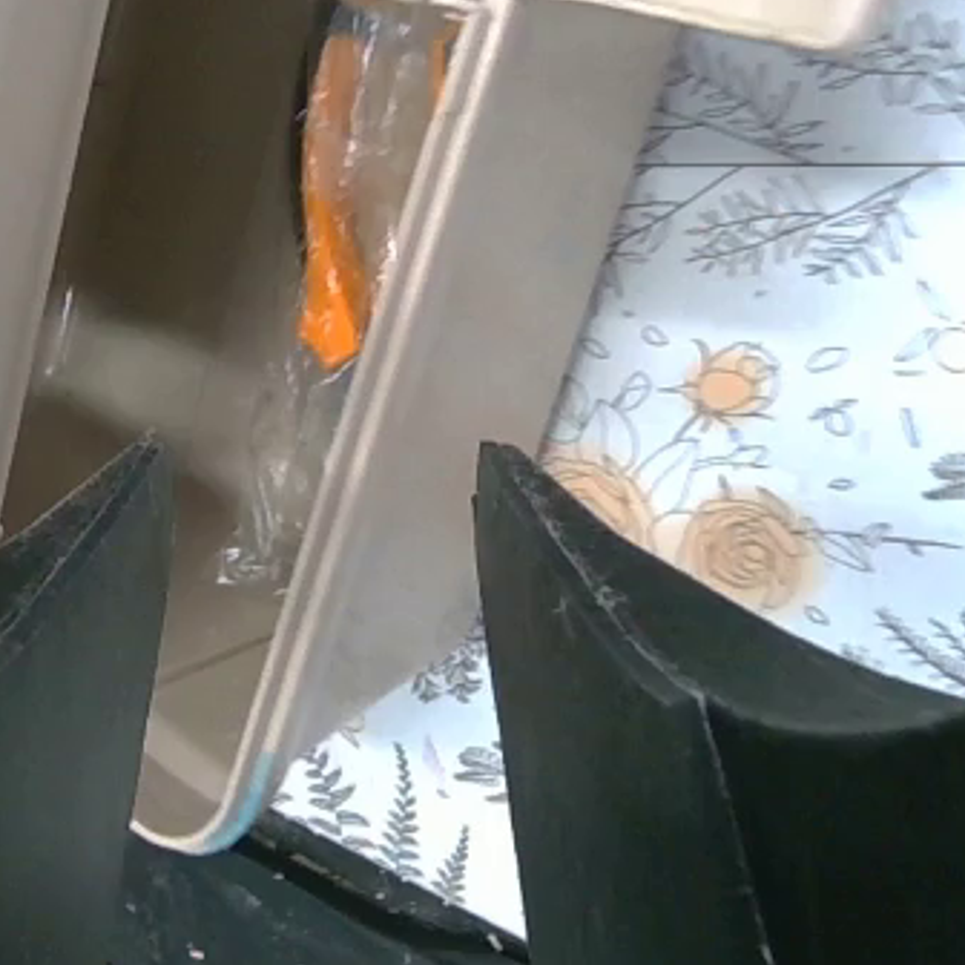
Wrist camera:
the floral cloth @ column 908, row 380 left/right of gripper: right
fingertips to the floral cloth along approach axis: 6.4 cm
